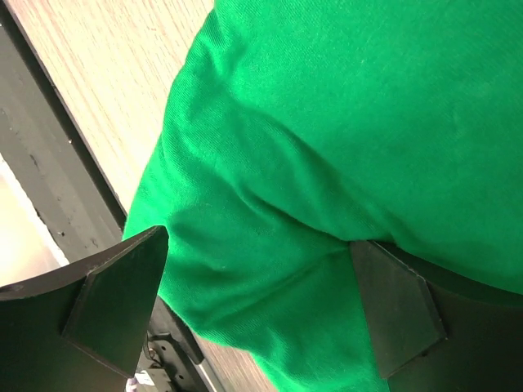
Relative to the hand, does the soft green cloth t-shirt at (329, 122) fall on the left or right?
Right.

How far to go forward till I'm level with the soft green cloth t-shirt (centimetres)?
1.8cm.

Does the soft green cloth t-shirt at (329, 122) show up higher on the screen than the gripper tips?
Yes.

